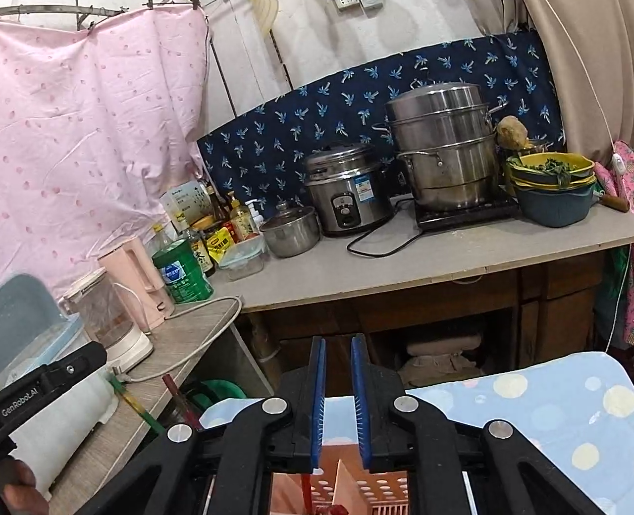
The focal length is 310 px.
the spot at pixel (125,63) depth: 0.813 m
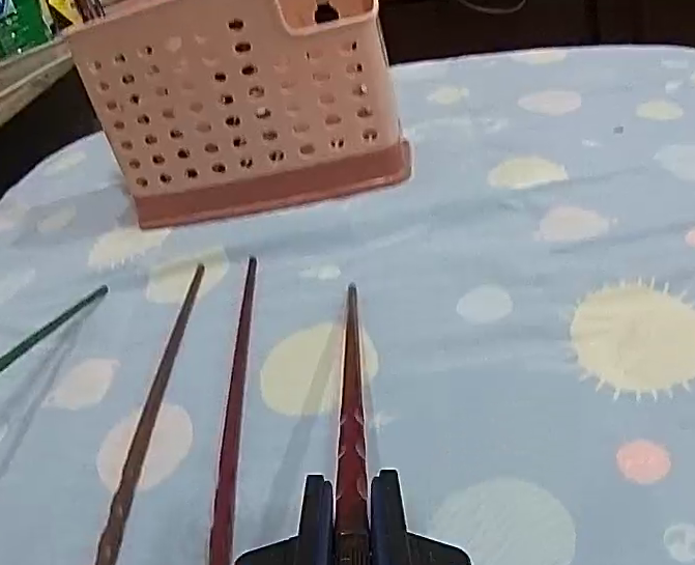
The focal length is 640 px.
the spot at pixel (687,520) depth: 0.178 m
